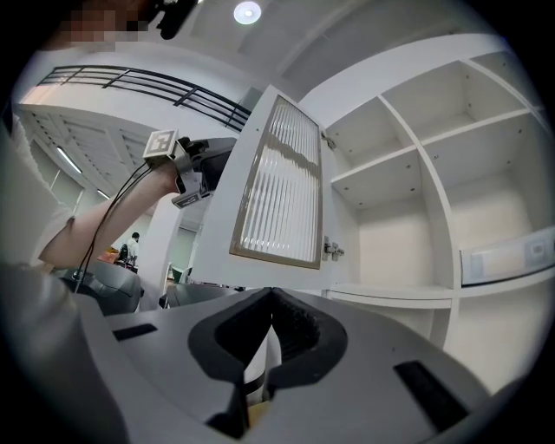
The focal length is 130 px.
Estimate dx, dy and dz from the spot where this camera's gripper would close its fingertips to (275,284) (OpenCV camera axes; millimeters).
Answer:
(3, 57, 113)

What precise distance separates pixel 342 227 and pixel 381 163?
0.220 metres

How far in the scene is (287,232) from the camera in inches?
10.24

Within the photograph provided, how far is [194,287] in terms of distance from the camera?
67.7 centimetres

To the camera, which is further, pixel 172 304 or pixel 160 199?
pixel 160 199

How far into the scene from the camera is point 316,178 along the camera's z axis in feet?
1.175

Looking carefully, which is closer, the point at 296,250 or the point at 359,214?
the point at 296,250

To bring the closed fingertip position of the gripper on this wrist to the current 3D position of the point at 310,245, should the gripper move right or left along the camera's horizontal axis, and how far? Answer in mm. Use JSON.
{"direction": "right", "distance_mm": 81}

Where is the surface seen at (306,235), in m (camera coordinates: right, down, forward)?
(0.065, 0.030, 0.289)

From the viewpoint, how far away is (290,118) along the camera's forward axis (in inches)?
14.28

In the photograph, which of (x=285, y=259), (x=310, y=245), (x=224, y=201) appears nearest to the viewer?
(x=224, y=201)

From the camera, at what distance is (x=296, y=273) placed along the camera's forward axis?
25.0cm

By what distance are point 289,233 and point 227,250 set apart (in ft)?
0.409

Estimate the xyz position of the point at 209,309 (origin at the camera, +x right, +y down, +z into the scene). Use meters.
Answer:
(-0.041, 0.053, 0.066)

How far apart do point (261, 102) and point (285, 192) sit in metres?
0.296

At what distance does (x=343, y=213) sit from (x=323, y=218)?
5.49 inches

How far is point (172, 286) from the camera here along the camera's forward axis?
1.977 feet

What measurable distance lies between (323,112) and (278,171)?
1.206 metres

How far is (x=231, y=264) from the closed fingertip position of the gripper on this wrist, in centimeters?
10.2

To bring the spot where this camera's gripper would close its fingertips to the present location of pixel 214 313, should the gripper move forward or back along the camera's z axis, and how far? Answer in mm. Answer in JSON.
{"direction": "back", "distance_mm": 45}

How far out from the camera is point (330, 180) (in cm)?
39.9

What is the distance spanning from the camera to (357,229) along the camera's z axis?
48.0 centimetres

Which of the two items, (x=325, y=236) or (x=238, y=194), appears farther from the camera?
(x=325, y=236)

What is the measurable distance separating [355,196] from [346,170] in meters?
0.169

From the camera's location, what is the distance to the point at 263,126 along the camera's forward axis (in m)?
0.285

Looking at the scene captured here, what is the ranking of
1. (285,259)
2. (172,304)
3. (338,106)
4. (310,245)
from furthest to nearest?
(338,106), (172,304), (310,245), (285,259)

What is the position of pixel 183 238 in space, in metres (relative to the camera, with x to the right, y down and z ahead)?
(-4.056, 0.728, 4.939)
